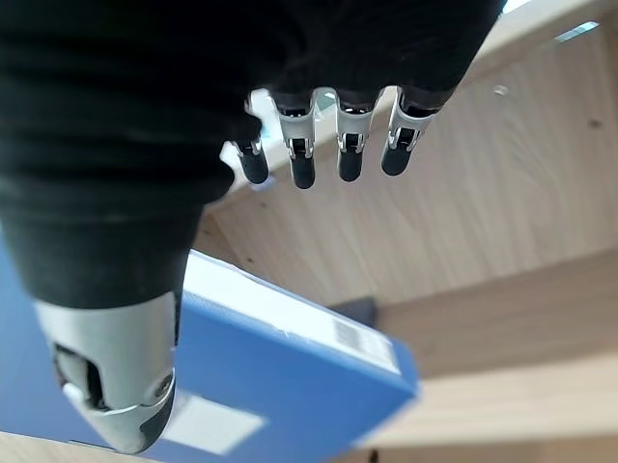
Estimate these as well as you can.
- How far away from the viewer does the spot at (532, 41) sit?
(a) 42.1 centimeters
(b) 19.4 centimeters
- (b)
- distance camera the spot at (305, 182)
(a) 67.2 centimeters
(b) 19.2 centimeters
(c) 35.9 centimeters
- (b)
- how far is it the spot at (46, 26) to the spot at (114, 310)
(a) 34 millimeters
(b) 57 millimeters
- (b)
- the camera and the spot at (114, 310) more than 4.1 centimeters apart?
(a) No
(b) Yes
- (b)
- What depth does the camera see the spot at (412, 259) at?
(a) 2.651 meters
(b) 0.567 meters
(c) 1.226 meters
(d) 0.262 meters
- (b)
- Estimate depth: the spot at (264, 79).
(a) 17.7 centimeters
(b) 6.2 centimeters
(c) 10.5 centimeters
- (b)
